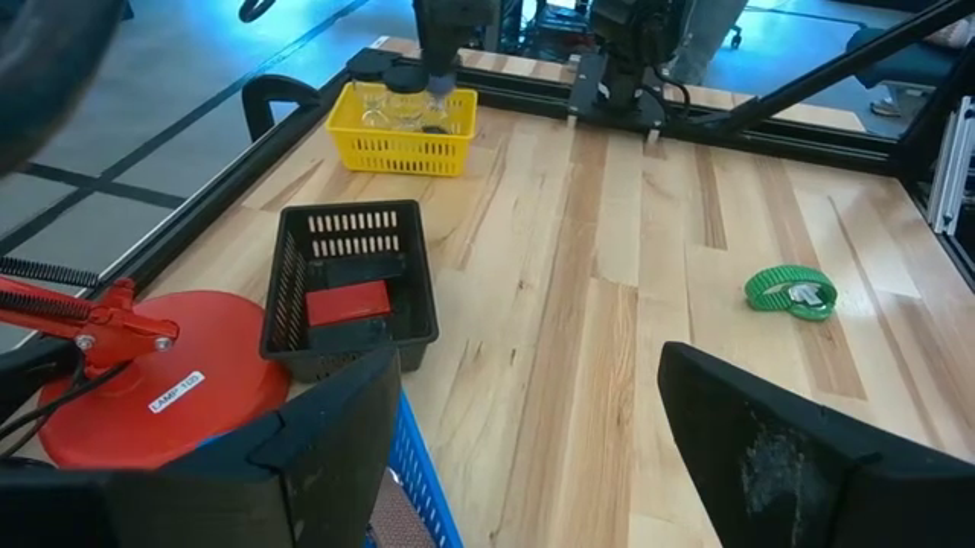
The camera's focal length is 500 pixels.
the red block horizontal side vs hand: left
gripper approach offset of the red block (cm): 25.9
